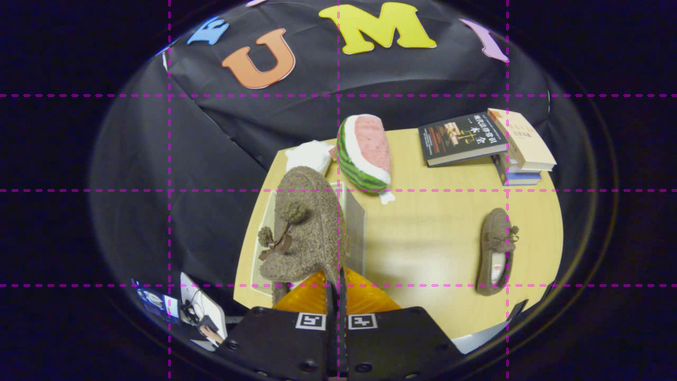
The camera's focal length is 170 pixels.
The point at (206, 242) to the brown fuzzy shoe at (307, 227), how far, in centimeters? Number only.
100.1

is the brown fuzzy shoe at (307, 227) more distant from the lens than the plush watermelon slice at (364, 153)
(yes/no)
no

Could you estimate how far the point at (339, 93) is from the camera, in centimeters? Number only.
57.8

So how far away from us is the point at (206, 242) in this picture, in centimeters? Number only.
71.0

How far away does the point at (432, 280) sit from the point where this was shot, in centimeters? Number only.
29.8

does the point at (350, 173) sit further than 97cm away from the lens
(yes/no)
no

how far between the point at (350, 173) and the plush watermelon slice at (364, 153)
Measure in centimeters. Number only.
6.8

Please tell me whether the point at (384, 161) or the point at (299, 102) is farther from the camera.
point at (299, 102)

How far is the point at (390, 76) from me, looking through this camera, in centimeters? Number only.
47.1

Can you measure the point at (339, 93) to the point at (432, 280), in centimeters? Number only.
77.6

